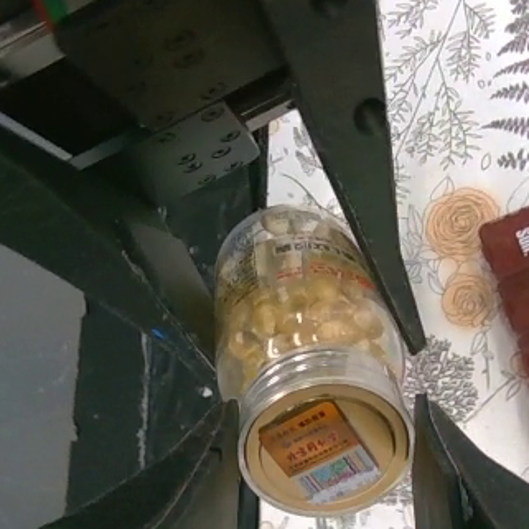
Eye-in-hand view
the orange sticker seen at x=300, y=440 from gripper fingertips ... 11 millimeters.
the gold lid seen at x=366, y=455 from gripper fingertips ... 12 millimeters.
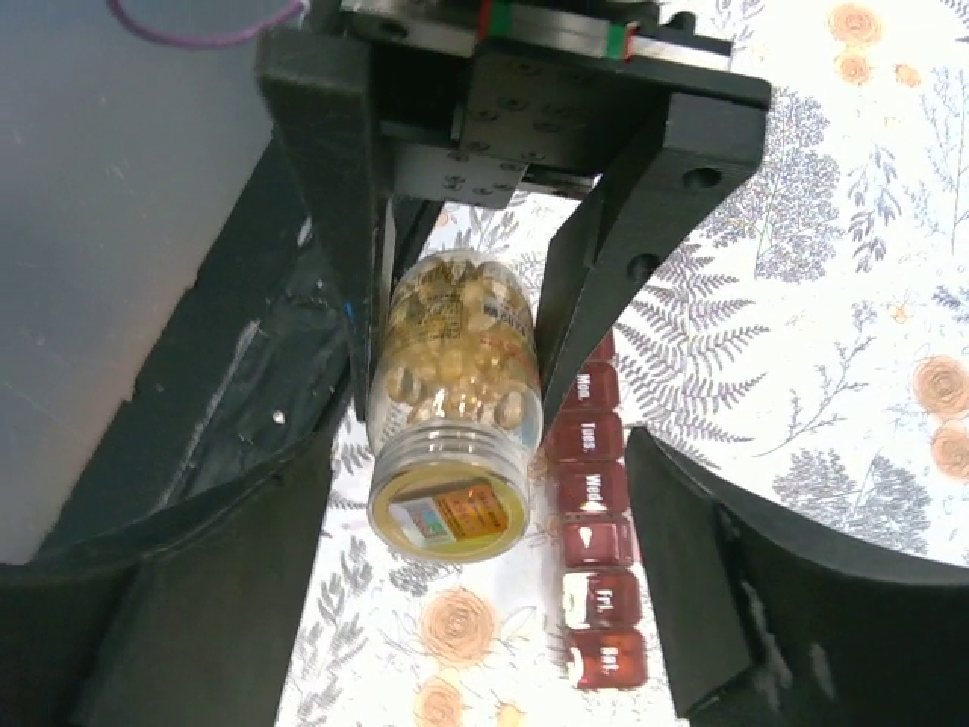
the orange sticker seen at x=473, y=514 from gripper fingertips ... 17 millimeters.
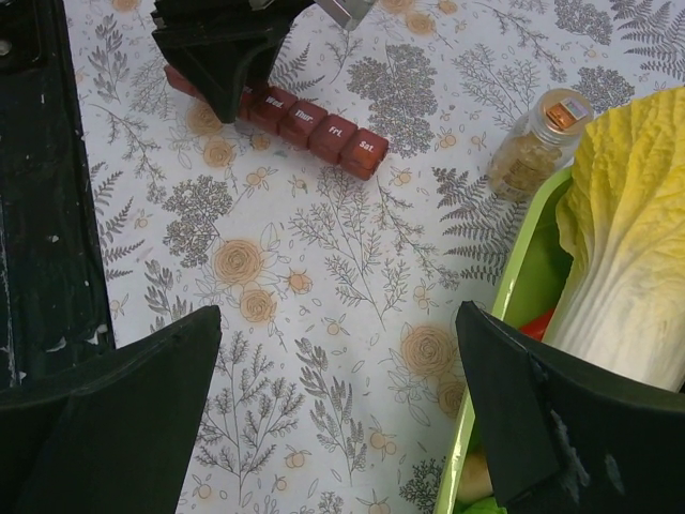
the long green tray seen at x=536, y=272 from gripper fingertips ... 253 millimeters.
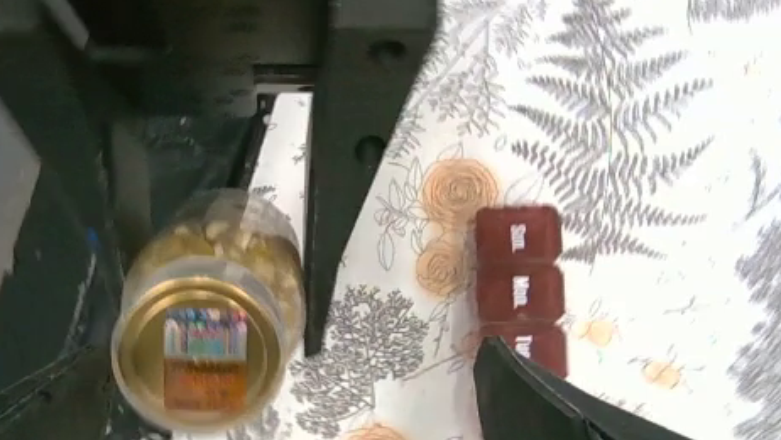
the gold lid seen at x=141, y=364 from gripper fingertips ... 35 millimeters.
